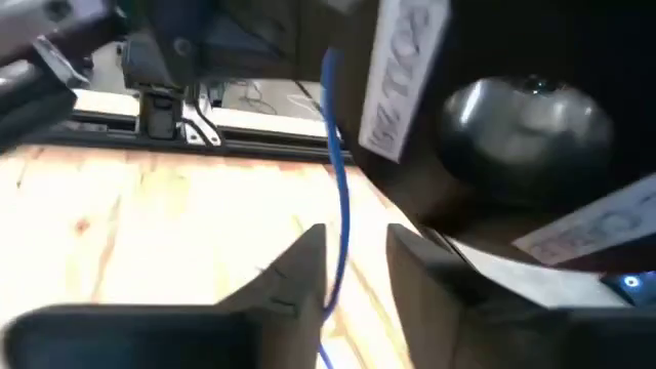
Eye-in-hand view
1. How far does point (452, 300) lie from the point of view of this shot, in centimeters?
Maybe 6.2 cm.
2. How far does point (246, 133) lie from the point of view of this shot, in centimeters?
Maybe 56.7 cm.
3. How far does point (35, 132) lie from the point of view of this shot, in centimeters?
Maybe 10.0 cm.
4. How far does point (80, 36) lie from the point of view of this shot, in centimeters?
Maybe 9.4 cm.
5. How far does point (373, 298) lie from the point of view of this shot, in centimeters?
Maybe 37.2 cm.
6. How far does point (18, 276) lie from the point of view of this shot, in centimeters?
Maybe 27.1 cm.
